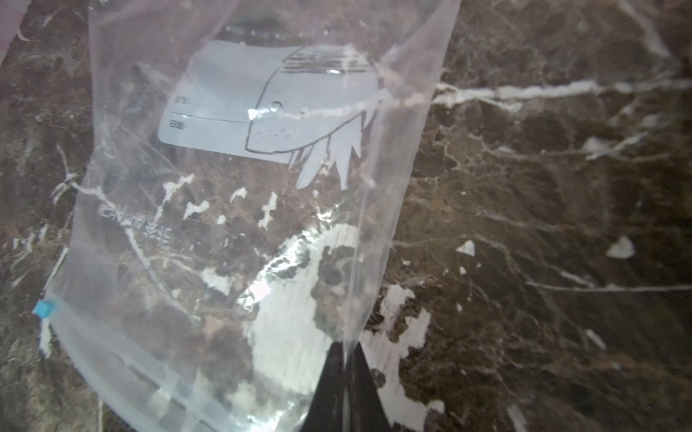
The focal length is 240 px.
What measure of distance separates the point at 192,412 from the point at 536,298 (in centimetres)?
17.9

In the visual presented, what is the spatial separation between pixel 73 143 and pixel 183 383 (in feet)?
0.736

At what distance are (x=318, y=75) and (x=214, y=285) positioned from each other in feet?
0.429

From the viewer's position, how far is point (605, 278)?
0.091 m

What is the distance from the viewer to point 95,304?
170 millimetres

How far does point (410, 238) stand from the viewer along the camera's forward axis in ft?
0.375

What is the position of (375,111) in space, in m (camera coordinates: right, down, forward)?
(0.017, -0.052, 0.128)

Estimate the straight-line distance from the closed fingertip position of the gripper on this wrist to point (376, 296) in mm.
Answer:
30

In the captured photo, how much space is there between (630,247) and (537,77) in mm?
75

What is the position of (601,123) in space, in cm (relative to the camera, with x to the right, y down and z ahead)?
(10.6, -3.6, 9.9)

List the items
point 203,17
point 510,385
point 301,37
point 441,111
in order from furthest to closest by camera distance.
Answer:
point 203,17 > point 301,37 > point 441,111 > point 510,385

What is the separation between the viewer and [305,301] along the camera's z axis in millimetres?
125

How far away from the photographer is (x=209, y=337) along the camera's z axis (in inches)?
5.43

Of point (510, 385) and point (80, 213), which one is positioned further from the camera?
point (80, 213)

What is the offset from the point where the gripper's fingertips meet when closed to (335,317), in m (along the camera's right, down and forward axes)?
(-0.003, -0.004, 0.024)

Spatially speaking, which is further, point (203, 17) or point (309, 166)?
point (203, 17)

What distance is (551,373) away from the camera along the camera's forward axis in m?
0.091

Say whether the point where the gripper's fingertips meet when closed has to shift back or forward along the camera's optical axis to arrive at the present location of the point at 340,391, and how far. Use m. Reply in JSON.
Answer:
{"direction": "back", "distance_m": 0.026}

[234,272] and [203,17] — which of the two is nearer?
[234,272]

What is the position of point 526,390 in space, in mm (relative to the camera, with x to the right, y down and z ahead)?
(69, 62, 92)

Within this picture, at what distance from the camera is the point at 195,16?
0.618ft

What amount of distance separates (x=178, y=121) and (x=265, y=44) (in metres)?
0.080

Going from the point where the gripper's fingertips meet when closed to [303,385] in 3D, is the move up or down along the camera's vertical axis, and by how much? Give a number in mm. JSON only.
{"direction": "down", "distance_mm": 26}

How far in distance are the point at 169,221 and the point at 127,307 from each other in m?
0.060

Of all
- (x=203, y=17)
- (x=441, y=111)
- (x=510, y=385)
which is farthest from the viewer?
(x=203, y=17)

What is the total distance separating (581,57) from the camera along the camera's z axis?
0.106 m

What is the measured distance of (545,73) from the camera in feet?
0.358
